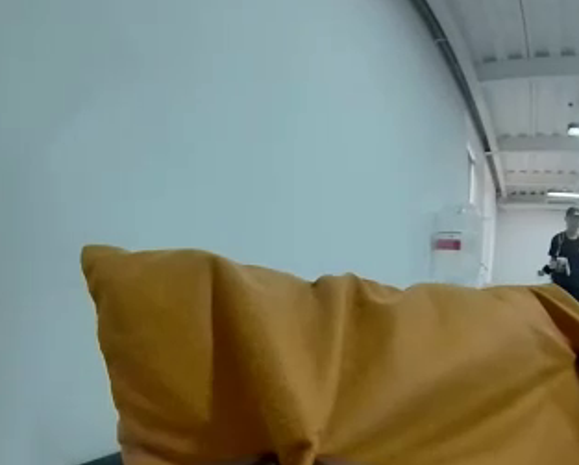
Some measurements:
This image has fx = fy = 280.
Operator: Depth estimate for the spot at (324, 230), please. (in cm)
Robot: 82.3
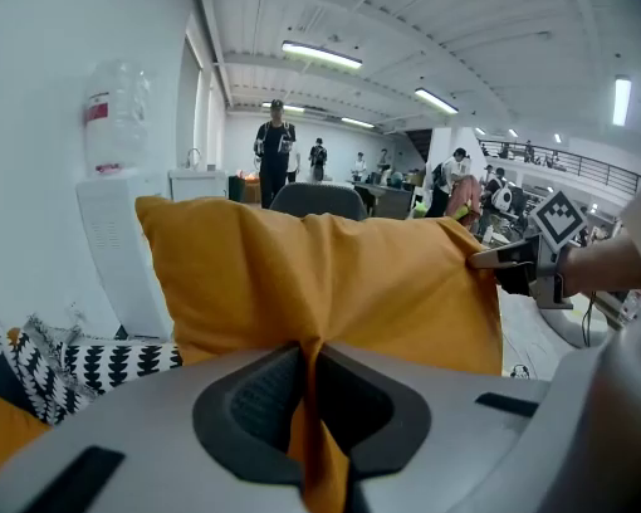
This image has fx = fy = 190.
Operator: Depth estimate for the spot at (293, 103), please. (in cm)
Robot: 457.4
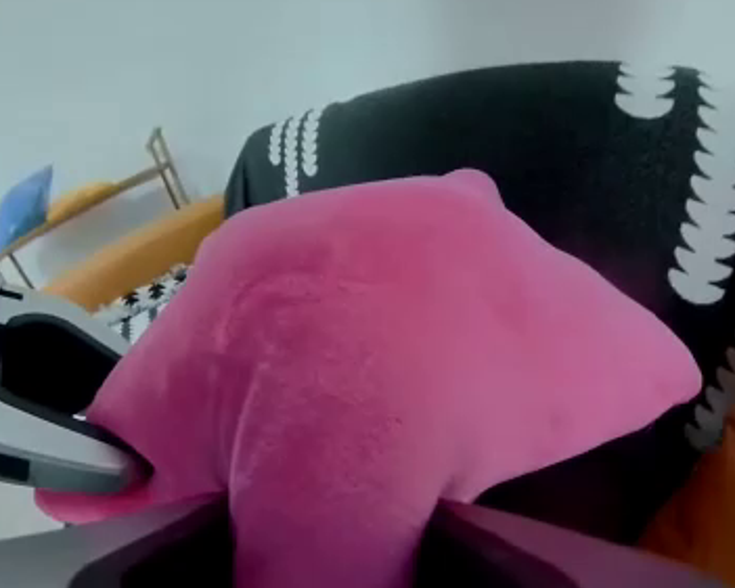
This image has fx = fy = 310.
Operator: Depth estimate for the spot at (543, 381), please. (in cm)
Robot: 9.8
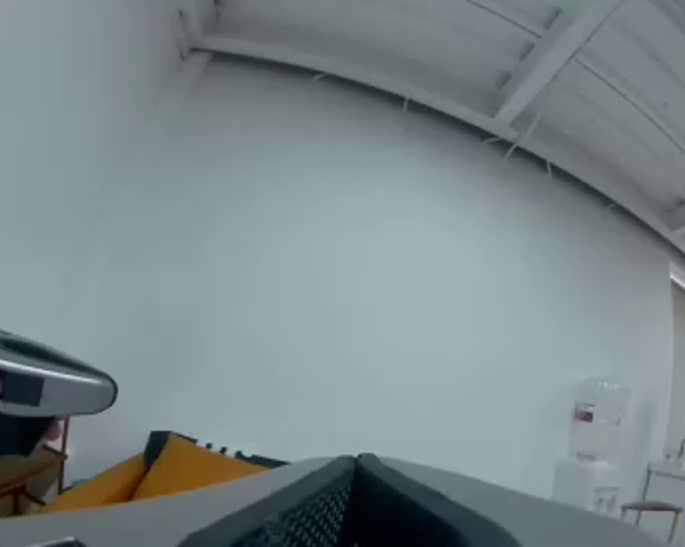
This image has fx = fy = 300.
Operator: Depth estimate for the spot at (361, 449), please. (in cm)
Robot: 124.1
